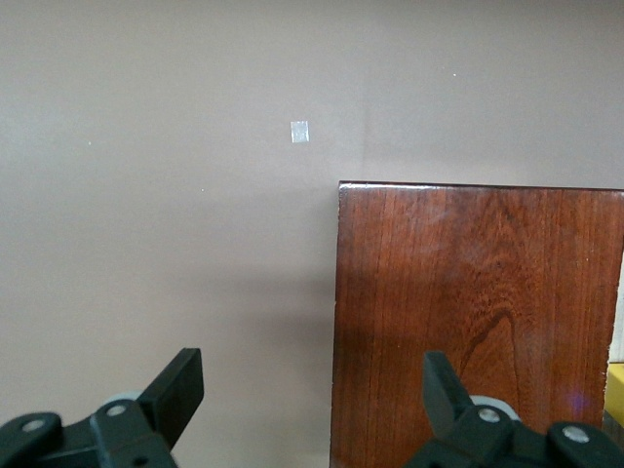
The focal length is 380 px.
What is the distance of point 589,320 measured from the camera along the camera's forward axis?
0.34 metres

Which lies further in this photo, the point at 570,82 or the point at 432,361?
the point at 570,82

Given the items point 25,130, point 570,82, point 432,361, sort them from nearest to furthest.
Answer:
point 432,361 < point 570,82 < point 25,130

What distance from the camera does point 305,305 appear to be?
0.57m

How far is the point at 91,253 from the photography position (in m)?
0.58

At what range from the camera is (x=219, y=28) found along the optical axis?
530 mm

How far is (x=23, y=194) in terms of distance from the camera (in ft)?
1.88

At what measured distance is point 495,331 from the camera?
346mm

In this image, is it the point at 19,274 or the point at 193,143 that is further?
the point at 19,274

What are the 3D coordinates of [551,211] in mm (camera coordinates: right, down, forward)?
(208, -24, 331)

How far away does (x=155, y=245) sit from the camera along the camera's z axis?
572 millimetres

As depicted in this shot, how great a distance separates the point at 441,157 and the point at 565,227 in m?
0.23

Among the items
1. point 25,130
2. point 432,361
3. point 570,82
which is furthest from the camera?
point 25,130

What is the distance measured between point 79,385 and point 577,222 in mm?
717

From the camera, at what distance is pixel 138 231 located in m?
0.57

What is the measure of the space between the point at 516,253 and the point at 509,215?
3.4 cm

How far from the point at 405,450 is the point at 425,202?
24.1cm

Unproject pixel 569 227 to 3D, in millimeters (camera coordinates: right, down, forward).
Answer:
(225, -9, 331)

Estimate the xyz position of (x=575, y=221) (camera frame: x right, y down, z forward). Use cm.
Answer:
(23.0, -1.5, 33.0)

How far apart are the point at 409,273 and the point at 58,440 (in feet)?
0.95

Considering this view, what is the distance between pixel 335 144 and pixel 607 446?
487mm

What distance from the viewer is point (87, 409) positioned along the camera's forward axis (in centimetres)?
60.9
